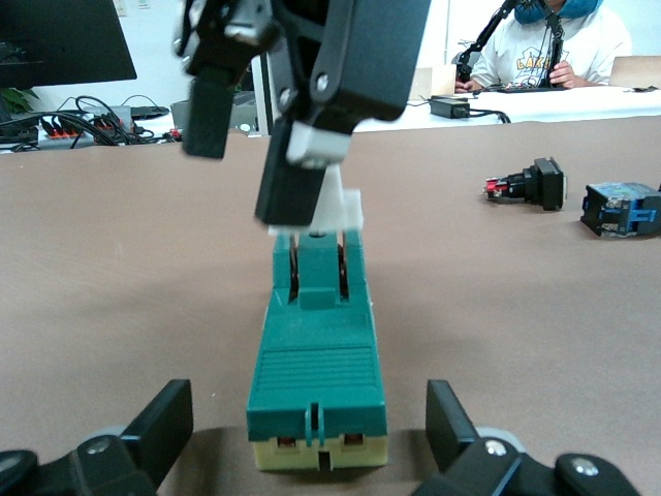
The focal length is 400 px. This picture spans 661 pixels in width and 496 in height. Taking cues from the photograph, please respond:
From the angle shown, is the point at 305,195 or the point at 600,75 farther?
the point at 600,75

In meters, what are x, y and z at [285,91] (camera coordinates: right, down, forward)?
(-0.017, -0.057, 0.141)

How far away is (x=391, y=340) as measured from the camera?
0.193 m

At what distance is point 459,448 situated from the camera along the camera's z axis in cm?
11.3

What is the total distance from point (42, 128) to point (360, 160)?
24.51 inches

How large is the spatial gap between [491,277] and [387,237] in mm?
85

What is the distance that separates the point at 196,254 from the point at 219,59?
141 mm

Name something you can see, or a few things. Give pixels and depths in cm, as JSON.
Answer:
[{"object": "switch", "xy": [317, 376], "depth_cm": 13.2}]

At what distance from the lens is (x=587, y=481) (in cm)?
9.1

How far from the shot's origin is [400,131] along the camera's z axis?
2.259ft

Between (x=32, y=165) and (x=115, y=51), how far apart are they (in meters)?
0.512

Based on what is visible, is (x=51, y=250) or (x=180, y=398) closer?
(x=180, y=398)

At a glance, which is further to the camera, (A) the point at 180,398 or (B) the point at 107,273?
(B) the point at 107,273

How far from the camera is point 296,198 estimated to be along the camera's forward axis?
0.530 ft

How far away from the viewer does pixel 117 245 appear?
308mm

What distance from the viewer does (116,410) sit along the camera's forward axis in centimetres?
16.1

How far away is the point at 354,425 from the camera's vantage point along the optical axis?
4.81 inches

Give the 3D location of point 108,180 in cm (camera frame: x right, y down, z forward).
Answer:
(-27.4, -8.8, 48.5)
